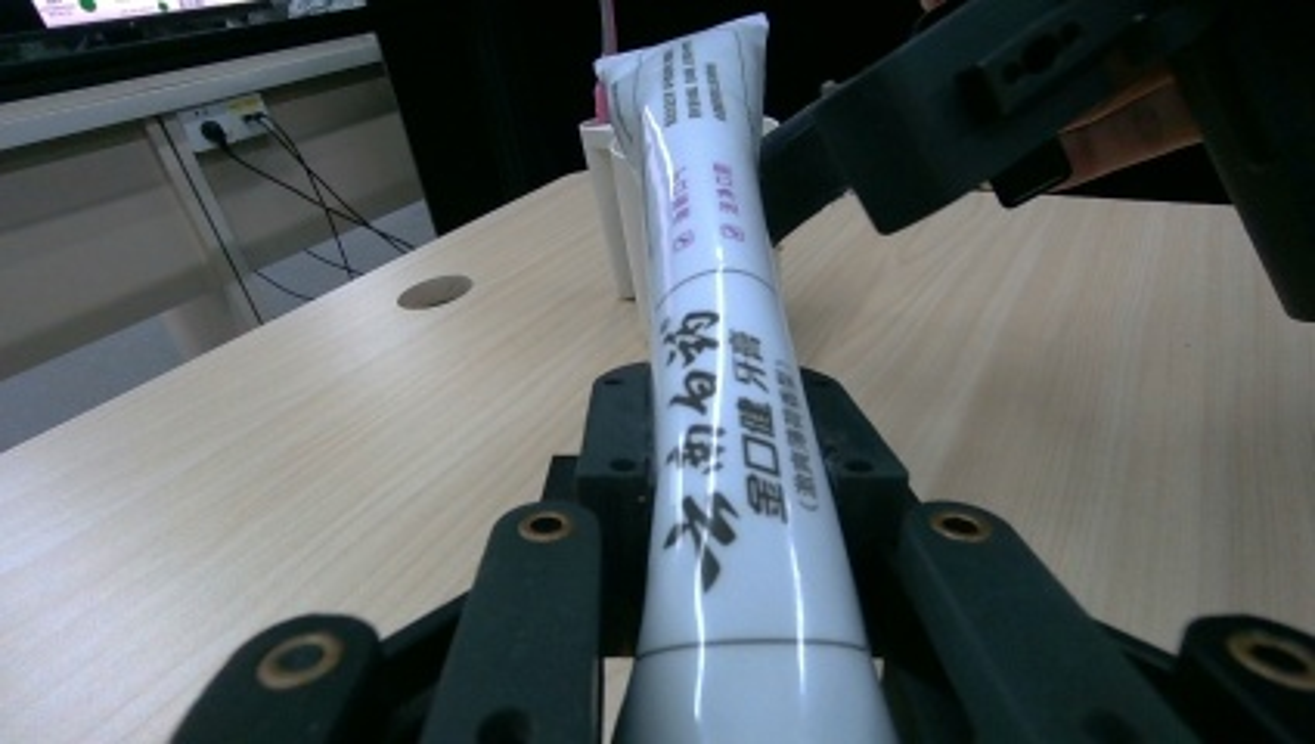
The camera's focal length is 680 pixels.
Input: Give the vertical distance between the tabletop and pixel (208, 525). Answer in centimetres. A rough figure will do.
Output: Its height is 0 centimeters.
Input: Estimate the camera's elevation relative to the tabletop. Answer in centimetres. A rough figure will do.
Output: The camera is at 17 centimeters.
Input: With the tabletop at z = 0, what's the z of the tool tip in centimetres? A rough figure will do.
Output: I'd estimate 10 centimeters.
